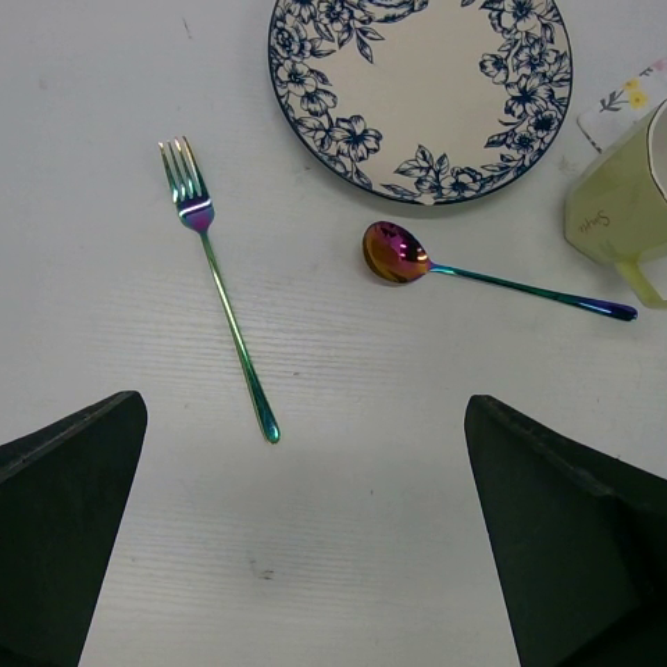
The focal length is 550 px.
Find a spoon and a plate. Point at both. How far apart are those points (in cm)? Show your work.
Spoon: at (396, 256), depth: about 35.6 cm
Plate: at (431, 103), depth: about 39.2 cm
Gap in the image plane: about 12.1 cm
Depth gap = 39.2 - 35.6 = 3.6 cm
Total distance = sqrt(gap in the image plane^2 + depth gap^2) = sqrt(12.1^2 + 3.6^2) = 12.6 cm
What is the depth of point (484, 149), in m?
0.387
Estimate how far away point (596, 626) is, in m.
0.079
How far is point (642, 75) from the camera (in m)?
0.412
